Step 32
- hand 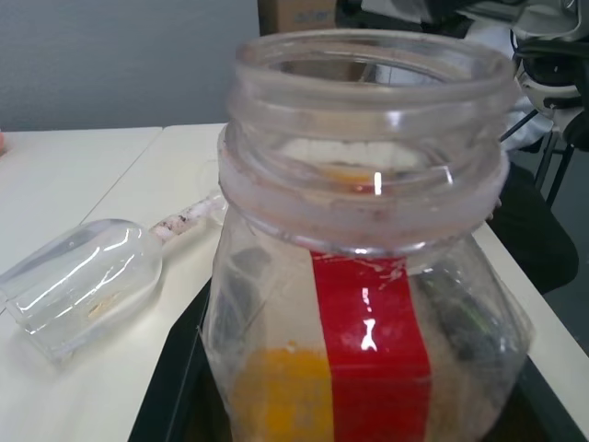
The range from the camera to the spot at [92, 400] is 20.7 cm.
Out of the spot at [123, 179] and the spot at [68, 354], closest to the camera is the spot at [68, 354].
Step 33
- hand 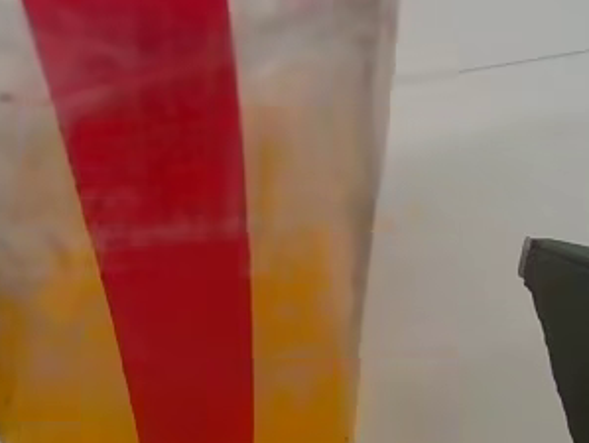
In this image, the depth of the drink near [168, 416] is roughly 7.0 cm.
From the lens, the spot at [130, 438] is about 7.2 cm away.
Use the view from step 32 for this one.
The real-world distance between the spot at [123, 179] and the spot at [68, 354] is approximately 26.4 cm.
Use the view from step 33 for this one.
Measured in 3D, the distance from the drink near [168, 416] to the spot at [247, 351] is 1.0 cm.
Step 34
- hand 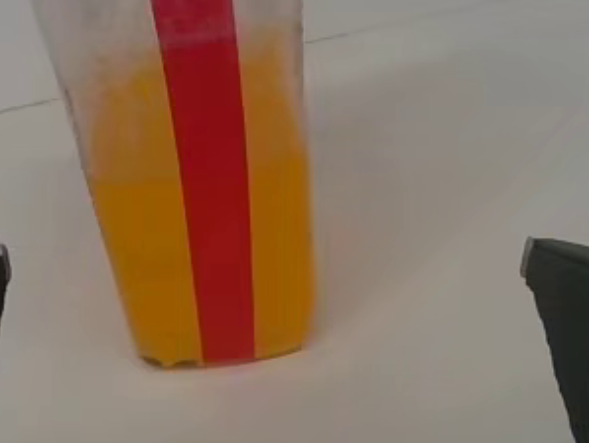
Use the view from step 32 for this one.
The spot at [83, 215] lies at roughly 37.7 cm from the camera.
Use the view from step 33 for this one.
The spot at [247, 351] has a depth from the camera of 6.8 cm.
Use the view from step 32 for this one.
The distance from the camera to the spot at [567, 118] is 25.8 cm.
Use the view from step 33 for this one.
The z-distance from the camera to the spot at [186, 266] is 6.1 cm.
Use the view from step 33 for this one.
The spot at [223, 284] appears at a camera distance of 6.3 cm.
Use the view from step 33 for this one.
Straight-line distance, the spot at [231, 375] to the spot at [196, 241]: 1.5 cm.
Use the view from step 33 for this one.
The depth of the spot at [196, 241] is 6.1 cm.
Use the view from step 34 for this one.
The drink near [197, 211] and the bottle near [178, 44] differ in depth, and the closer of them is the bottle.
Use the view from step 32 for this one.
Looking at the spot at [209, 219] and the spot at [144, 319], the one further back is the spot at [209, 219].
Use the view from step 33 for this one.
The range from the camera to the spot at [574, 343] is 9.3 cm.
